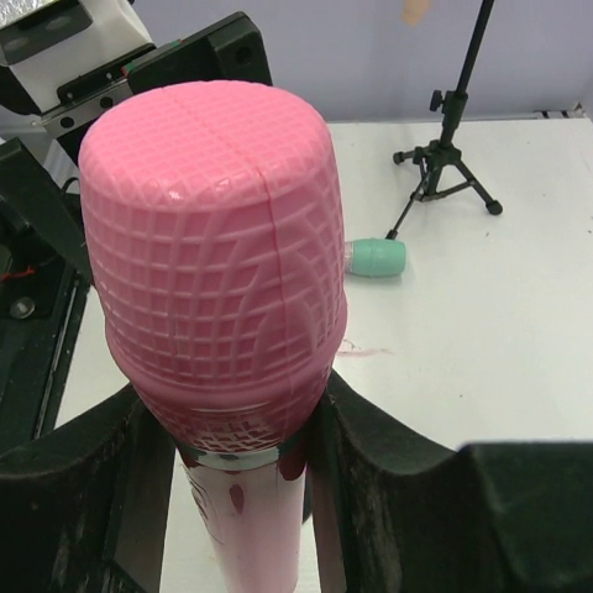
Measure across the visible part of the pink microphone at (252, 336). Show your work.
Real size ≈ 4.0 cm
Endpoints: (111, 352), (344, 326)
Size in the image = √((344 - 111)² + (352 - 326)²) = 234 px
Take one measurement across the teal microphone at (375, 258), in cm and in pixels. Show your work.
Real size ≈ 4.5 cm
Endpoints: (375, 239), (375, 277)
Size in the image = 277 - 239 = 38 px
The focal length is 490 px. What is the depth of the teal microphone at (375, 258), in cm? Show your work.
Distance from the camera = focal length × real size / size in the image = 490 × 4.5 / 38 = 58.0 cm
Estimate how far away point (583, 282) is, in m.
0.57
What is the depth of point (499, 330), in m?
0.54
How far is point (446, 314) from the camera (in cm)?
55.8
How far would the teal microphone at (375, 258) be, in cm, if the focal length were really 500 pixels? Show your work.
Distance from the camera = focal length × real size / size in the image = 500 × 4.5 / 38 = 59.2 cm
